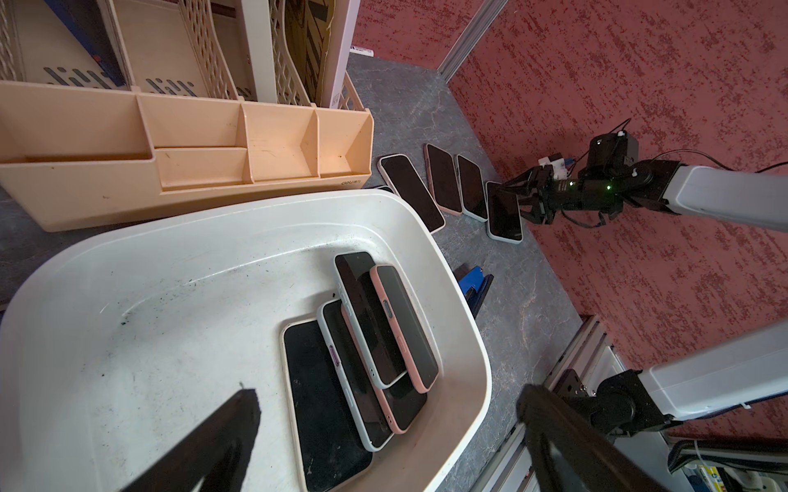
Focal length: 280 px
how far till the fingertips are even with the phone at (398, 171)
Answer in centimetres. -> 43.2 cm
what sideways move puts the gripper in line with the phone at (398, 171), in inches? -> right: 0.5 in
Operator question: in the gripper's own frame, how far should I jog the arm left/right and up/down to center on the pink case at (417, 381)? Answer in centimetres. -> right: 2.9 cm; down: 18.0 cm
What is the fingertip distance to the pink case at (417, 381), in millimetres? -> 235 mm
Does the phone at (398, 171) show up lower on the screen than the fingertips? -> no
